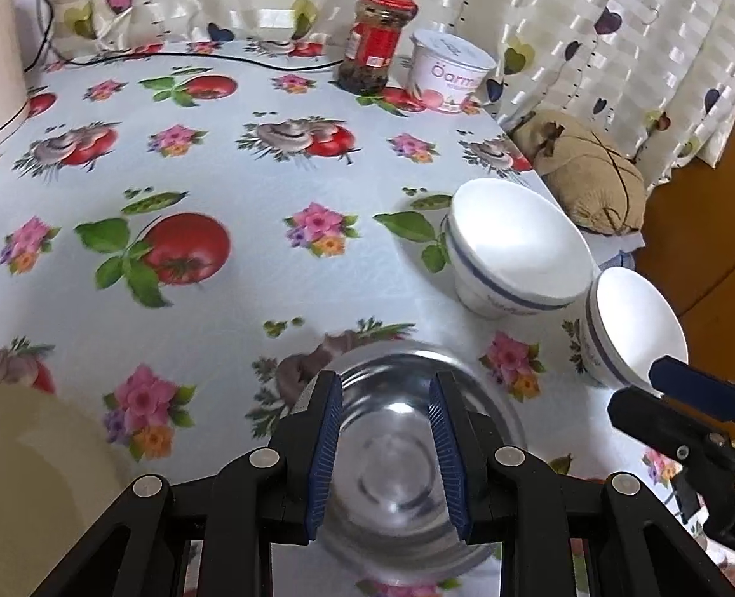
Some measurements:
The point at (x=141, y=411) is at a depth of 19.1 centimetres.
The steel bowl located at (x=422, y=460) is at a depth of 21.7 centimetres.
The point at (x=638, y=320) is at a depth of 28.4 centimetres.
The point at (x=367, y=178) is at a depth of 34.7 centimetres.
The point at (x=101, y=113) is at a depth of 32.0 centimetres.
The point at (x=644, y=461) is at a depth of 24.7 centimetres.
